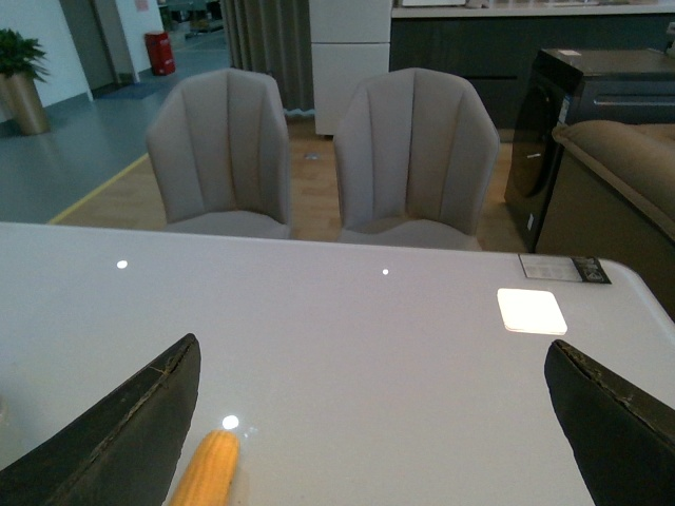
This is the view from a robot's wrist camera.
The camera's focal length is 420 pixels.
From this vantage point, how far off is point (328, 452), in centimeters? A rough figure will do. 44 cm
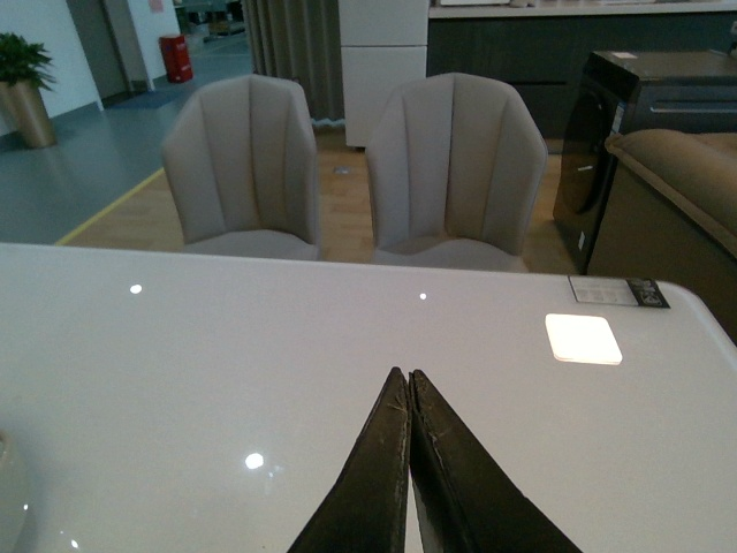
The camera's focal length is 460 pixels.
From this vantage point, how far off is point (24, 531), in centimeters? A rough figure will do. 42 cm
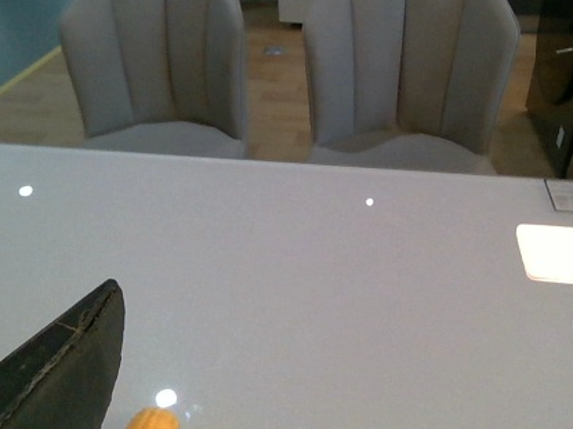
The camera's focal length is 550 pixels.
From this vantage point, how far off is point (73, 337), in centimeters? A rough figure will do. 8 cm
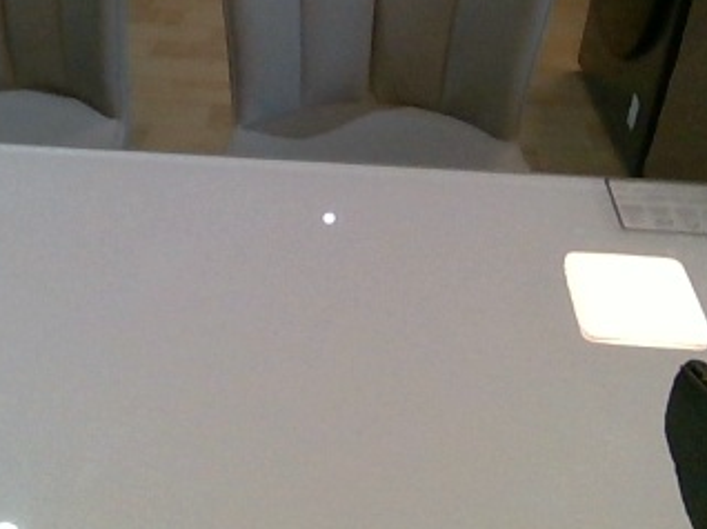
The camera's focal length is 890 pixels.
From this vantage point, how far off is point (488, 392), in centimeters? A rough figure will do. 60 cm
